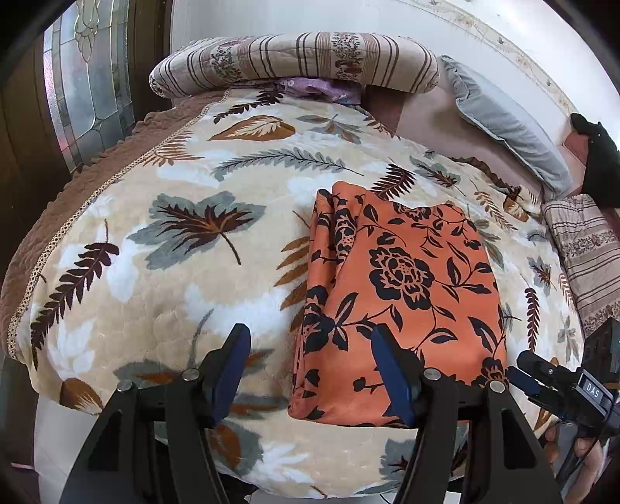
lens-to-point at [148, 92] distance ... 526 mm
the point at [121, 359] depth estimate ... 154 mm
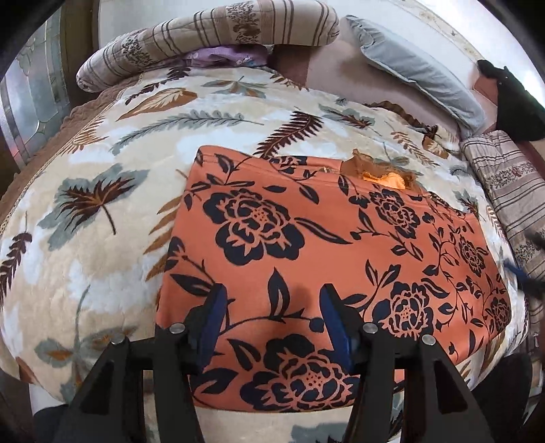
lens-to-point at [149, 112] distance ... 293 mm
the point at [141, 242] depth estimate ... 159 mm
